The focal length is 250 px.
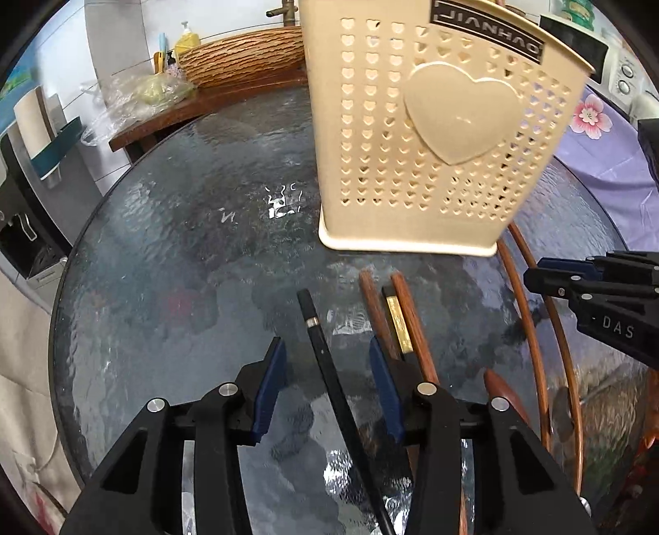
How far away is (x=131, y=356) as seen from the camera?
123mm

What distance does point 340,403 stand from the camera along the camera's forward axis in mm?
113

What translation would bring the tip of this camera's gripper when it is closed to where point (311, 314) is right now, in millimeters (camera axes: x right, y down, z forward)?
(-9, -13, 10)

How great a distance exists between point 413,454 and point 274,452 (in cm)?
6.7

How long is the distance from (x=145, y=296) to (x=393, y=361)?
16.9 centimetres

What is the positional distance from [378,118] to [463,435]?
0.123 meters

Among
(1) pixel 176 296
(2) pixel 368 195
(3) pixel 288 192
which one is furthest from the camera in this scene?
(3) pixel 288 192

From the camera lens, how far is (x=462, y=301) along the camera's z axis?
142mm

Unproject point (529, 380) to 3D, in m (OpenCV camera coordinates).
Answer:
(0.124, 0.064, 0.109)

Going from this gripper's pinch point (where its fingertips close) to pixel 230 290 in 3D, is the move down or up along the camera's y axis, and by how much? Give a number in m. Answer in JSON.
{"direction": "up", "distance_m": 0.026}

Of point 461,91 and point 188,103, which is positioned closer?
point 461,91

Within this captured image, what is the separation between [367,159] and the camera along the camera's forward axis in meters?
0.109

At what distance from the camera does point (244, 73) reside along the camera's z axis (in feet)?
1.434

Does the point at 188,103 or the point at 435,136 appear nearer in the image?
the point at 435,136

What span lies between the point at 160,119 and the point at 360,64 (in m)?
0.627

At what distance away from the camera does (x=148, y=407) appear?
6.0cm

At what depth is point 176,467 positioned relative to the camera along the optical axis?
0.052m

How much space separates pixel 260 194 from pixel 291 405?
0.165 m

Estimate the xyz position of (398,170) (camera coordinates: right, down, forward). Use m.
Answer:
(0.034, -0.052, 0.114)

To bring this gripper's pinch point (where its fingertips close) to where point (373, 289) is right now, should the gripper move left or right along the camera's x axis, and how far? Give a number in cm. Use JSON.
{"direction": "right", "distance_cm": 2.6}

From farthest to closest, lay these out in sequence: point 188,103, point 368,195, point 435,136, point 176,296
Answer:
1. point 188,103
2. point 176,296
3. point 368,195
4. point 435,136

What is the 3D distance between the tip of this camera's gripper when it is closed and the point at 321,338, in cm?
0.5

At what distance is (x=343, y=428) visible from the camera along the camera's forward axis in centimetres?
10.6

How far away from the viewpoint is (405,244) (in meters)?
0.158

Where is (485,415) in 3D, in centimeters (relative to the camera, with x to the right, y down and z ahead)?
(5.2, 4.7, 6.3)

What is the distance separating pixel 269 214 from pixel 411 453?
183mm
